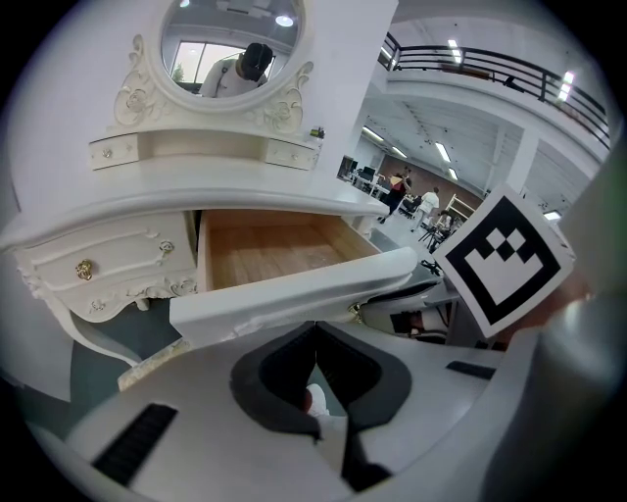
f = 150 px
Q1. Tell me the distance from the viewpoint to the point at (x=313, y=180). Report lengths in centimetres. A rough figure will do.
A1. 38

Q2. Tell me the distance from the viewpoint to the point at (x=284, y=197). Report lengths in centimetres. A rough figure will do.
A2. 23

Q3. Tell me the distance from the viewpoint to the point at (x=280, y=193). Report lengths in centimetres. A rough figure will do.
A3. 22

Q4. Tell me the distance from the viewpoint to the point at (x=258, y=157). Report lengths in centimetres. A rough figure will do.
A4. 45

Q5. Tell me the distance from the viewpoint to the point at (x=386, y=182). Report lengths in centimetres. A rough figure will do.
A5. 513

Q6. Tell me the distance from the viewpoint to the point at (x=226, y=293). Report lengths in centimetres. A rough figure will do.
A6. 11

